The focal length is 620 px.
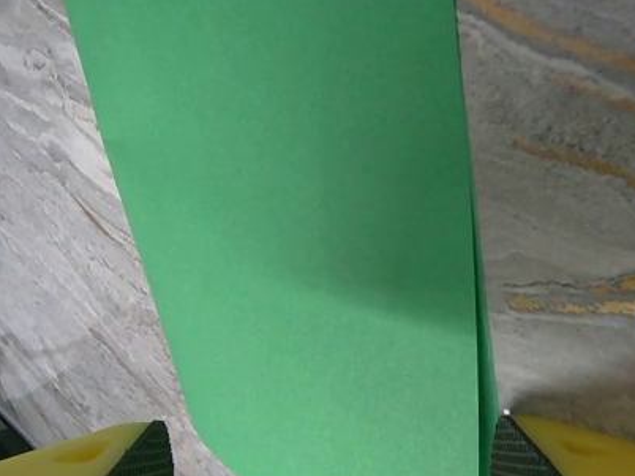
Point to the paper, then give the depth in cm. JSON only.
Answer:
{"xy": [294, 149], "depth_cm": 10.0}

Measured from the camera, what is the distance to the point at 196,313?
15.0 cm

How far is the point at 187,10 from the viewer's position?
0.343 feet

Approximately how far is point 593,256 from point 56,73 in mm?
133

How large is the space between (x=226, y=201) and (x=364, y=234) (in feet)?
0.108

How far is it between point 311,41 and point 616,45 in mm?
42

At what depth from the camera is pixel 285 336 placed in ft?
0.415

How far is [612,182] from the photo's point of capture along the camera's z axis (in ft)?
0.219

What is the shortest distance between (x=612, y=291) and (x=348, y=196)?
0.040 meters

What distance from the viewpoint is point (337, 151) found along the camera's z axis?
0.094 meters

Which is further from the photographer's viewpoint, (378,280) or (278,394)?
(278,394)

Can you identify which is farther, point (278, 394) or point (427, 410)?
point (278, 394)

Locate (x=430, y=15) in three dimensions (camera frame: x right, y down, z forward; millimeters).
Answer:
(14, -27, 73)

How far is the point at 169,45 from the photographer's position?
11.1cm

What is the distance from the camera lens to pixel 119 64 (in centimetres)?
12.4

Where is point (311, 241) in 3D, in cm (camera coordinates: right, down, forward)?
(-0.1, 0.0, 10.7)

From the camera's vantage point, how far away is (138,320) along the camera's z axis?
0.592ft

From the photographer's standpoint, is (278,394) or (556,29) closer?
(556,29)
